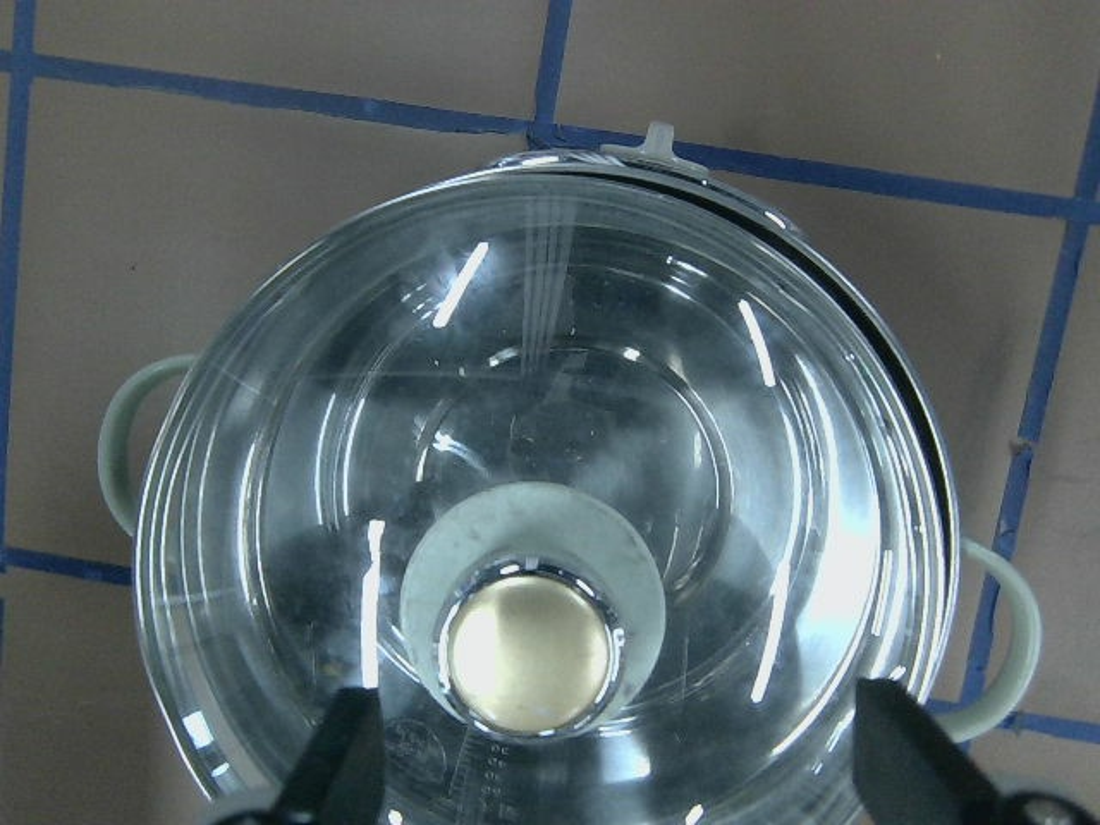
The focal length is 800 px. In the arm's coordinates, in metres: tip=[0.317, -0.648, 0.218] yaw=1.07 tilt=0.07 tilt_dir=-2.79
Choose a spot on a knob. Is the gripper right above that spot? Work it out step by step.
Knob: pixel (531, 645)
Spot straight below the gripper: (611, 656)
Gap right in the picture ≈ -0.018 m
Gap up in the picture ≈ 0.004 m
Picture right, in the arm's axes = (cos(yaw), sin(yaw)) = (cos(1.07), sin(1.07)) = (0.480, 0.877)
Picture up, in the arm's axes = (-sin(yaw), cos(yaw)) = (-0.877, 0.480)
Move = gap right · picture right + gap up · picture up = -0.018 · (0.480, 0.877) + 0.004 · (-0.877, 0.480) = (-0.012, -0.014) m
Goal = tip + move = (0.317, -0.648) + (-0.012, -0.014) = (0.305, -0.662) m
Length of the move = √((-0.012)² + (-0.014)²) = 0.018 m
Lined up (within 0.02 m)? 0.018 < 0.02, so yes
